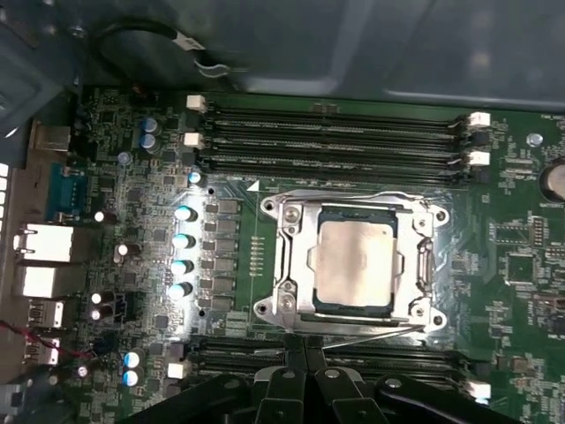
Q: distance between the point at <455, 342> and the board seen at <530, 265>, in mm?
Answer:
They're about 59 millimetres apart.
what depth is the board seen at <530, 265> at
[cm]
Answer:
Somewhere near 18.9 centimetres.
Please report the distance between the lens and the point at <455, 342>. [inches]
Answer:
I'd estimate 7.3 inches.
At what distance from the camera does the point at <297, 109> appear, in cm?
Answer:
It's about 19.5 centimetres away.
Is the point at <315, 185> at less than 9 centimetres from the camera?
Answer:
no
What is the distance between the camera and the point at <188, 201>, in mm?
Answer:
I'd estimate 192 millimetres.
